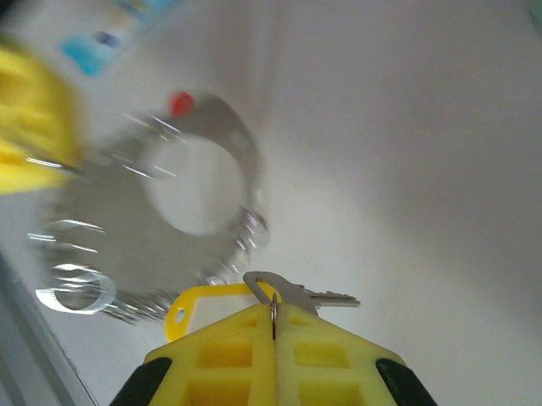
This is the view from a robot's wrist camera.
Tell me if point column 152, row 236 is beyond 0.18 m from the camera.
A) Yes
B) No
A) Yes

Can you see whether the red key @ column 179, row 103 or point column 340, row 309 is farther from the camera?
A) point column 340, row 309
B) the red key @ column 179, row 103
B) the red key @ column 179, row 103

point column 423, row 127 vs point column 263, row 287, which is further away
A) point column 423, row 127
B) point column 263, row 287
A) point column 423, row 127

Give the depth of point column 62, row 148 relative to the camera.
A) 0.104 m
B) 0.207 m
A) 0.104 m

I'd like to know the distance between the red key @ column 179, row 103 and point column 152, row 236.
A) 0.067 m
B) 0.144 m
B) 0.144 m

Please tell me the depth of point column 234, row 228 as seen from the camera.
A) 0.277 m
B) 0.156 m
A) 0.277 m

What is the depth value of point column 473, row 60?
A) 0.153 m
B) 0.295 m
B) 0.295 m

